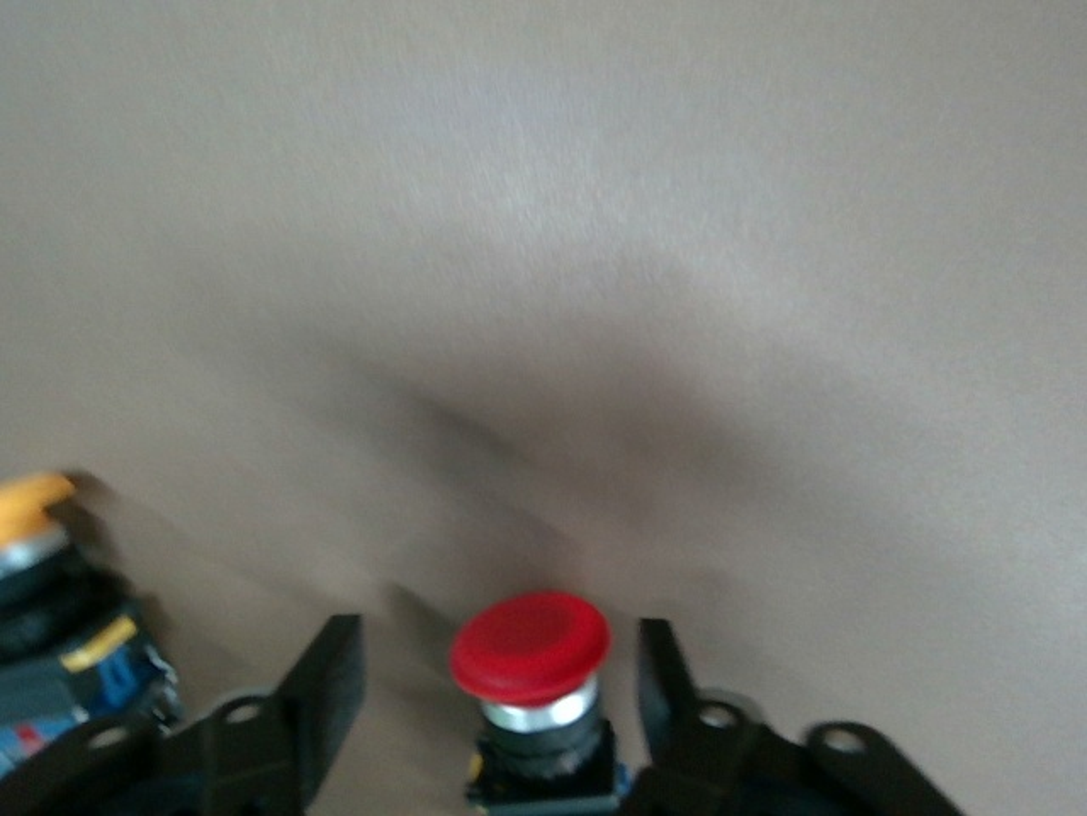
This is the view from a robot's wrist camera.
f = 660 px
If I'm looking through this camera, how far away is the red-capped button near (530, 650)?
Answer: Estimated at 15.3 cm.
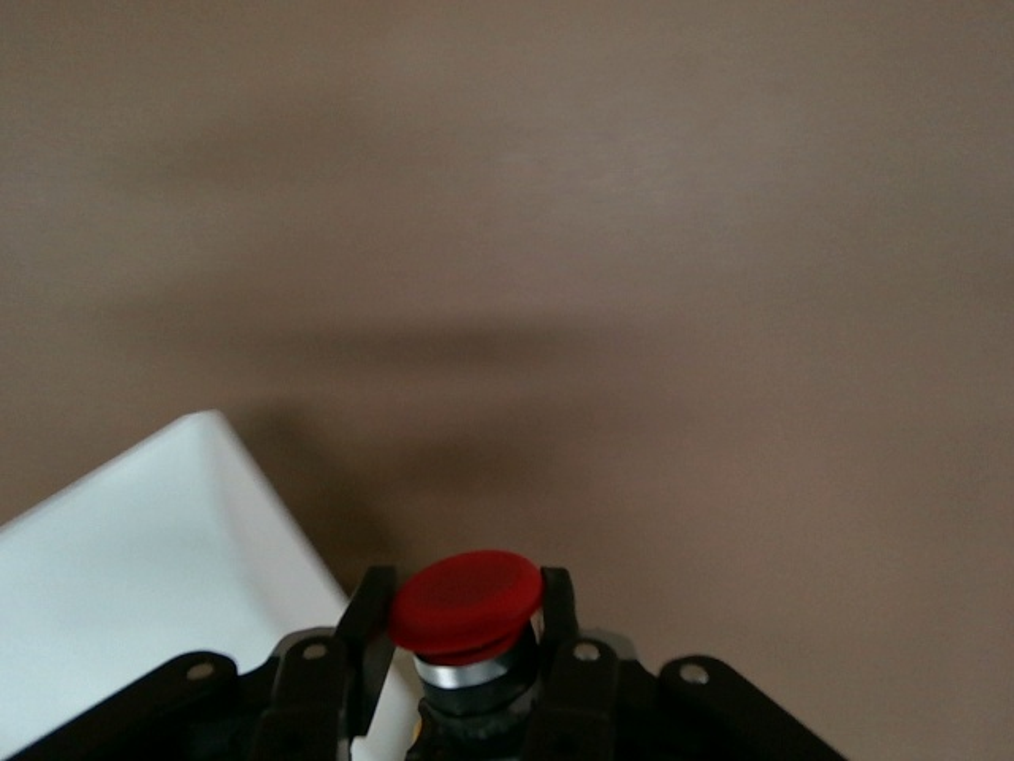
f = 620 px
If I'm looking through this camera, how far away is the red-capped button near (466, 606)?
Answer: Estimated at 13.8 cm.
